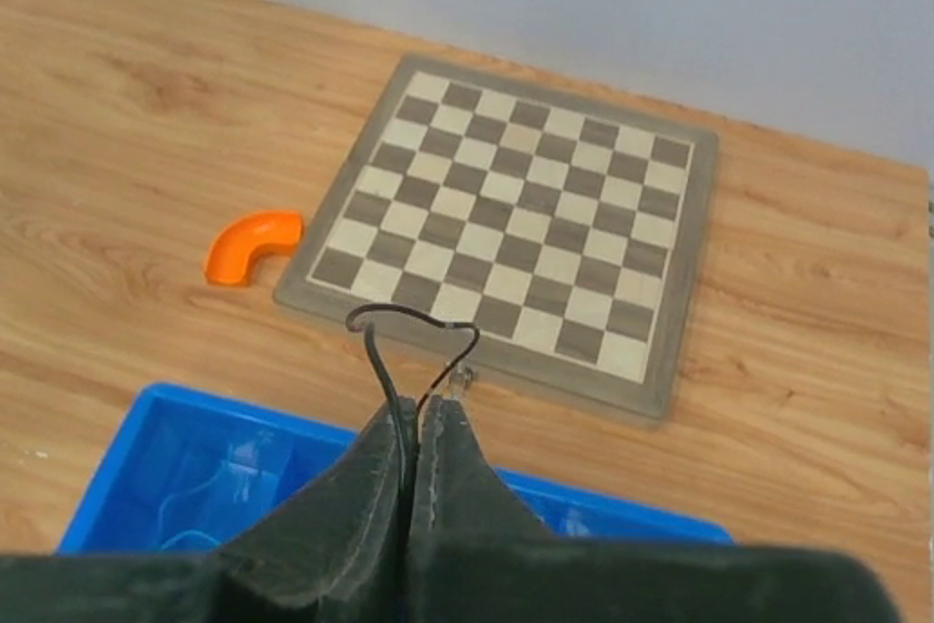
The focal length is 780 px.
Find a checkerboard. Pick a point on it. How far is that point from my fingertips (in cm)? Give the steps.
Where the fingertips would meet: pixel (411, 415), depth ≈ 14.9 cm
Checkerboard: pixel (511, 218), depth ≈ 60.9 cm
Forward = object depth - fingertip depth = 60.9 - 14.9 = 46.0 cm
Right of the fingertips ≈ 5.9 cm
Down from the fingertips ≈ -9.9 cm
Distance = √(forward² + right² + down²) = √(46.0² + 5.9² + (-9.9)²) = 47.4 cm
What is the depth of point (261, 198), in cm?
64.1
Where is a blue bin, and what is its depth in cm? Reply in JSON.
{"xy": [212, 457], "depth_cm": 50.9}
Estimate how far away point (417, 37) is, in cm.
75.5
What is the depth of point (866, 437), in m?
0.550
